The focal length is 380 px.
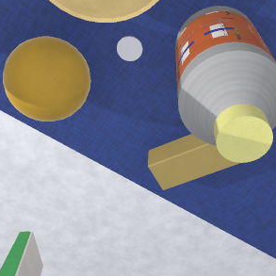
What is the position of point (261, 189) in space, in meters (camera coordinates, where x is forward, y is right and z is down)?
(0.399, 0.130, 0.055)

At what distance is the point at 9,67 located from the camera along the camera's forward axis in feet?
0.92

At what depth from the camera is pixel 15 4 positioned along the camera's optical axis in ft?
1.01

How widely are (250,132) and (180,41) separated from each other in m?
0.12

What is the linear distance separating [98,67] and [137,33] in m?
0.05

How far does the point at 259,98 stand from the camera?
209 mm

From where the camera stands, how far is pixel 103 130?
0.37 meters

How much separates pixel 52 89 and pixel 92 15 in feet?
0.20

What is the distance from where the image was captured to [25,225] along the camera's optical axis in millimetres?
1582

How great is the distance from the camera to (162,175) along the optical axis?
0.36 meters

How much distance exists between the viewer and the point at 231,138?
20.1 cm

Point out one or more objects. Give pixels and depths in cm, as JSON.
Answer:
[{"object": "coin", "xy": [129, 48], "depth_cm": 31.9}, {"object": "ball", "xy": [46, 78], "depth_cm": 27.3}, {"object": "bottle", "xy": [228, 84], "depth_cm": 21.1}, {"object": "block", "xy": [184, 161], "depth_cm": 35.0}]

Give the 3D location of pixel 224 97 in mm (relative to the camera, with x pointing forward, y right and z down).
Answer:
(210, 48, -23)

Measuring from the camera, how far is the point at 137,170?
394 mm
